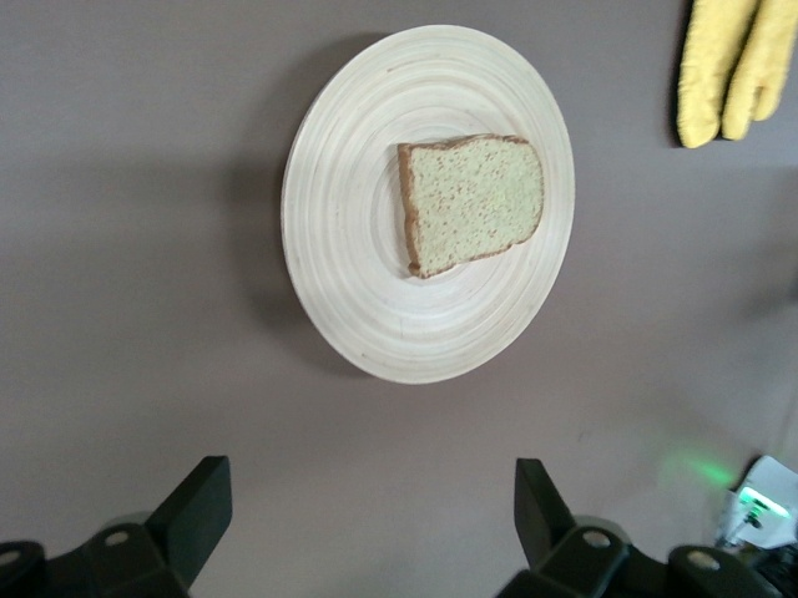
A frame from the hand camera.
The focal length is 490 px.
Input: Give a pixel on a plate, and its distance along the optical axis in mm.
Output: column 363, row 288, 413 millimeters
